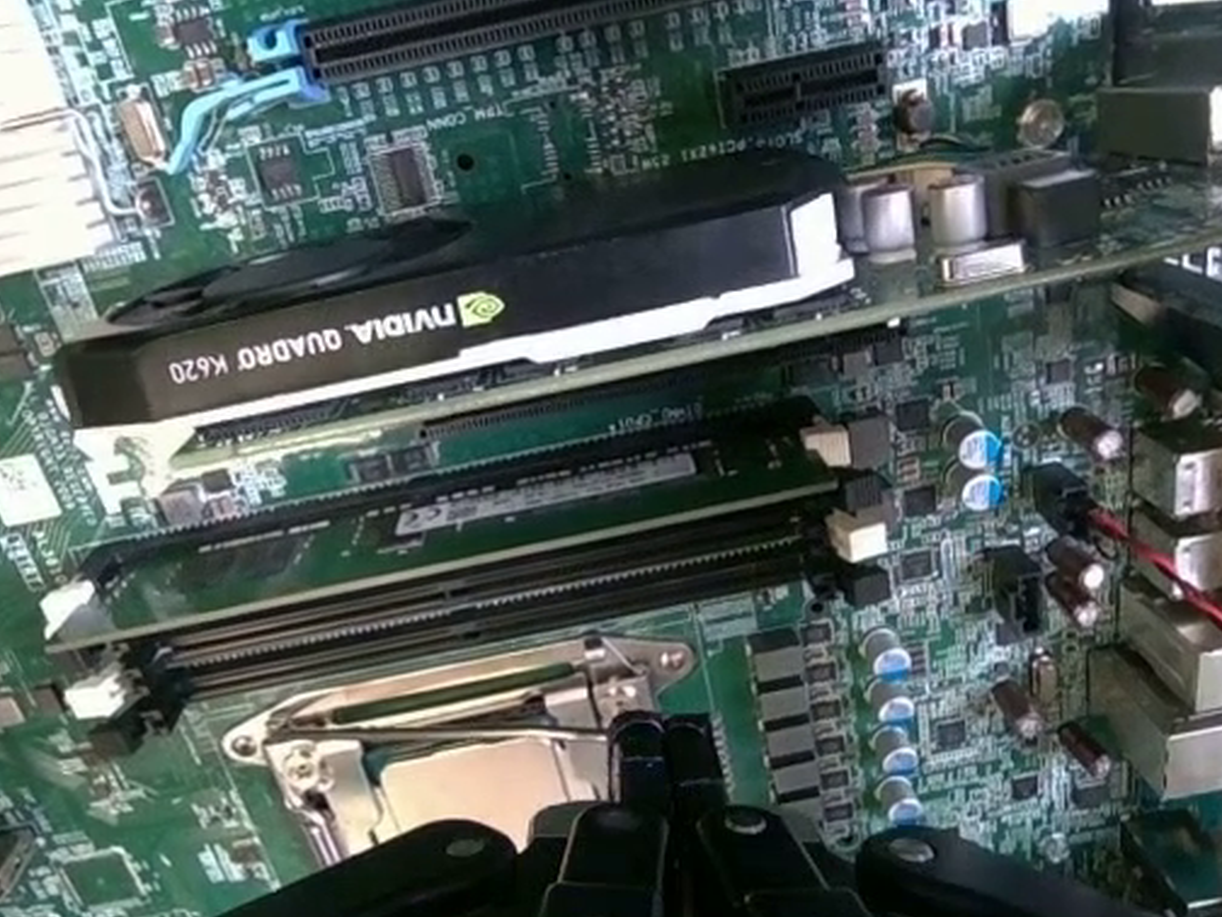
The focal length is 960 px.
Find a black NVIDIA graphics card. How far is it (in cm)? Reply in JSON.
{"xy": [604, 265], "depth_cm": 10.1}
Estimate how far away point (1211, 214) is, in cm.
10.8
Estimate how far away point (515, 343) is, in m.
0.103
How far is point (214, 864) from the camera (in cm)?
22.2
